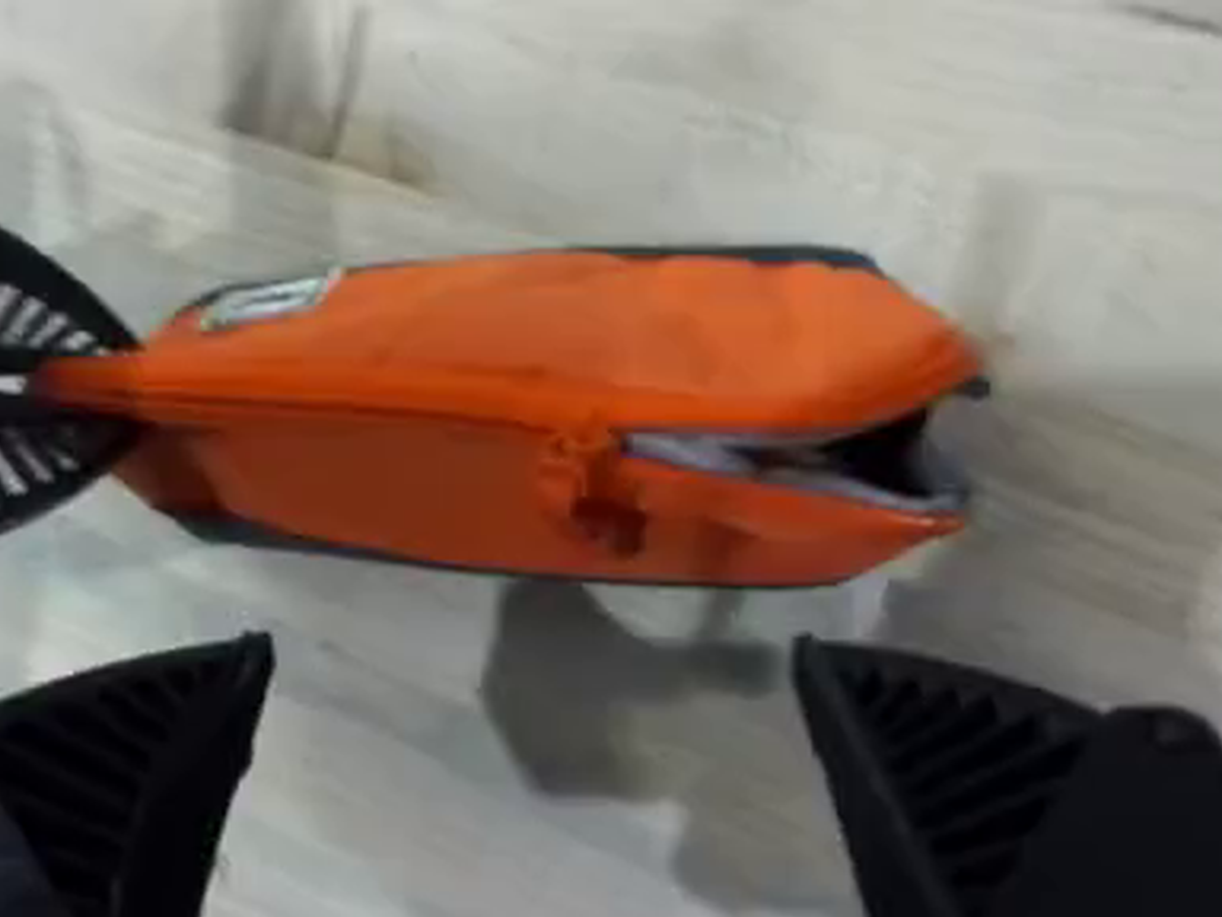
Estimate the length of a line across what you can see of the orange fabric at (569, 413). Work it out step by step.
Physical size: about 18.6 cm
Opposite edges: (55, 397), (875, 424)
Apparent size = sqrt((875 - 55)^2 + (424 - 397)^2) = 820 px
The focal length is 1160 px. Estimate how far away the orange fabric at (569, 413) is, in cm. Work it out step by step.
Distance from the camera = focal length * physical size / apparent size = 1160 * 18.6 / 820 = 26.3 cm
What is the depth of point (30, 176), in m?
0.390
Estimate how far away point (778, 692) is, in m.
0.317
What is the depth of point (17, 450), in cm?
27.6
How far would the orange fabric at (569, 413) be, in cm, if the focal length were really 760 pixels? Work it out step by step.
Distance from the camera = focal length * physical size / apparent size = 760 * 18.6 / 820 = 17.2 cm
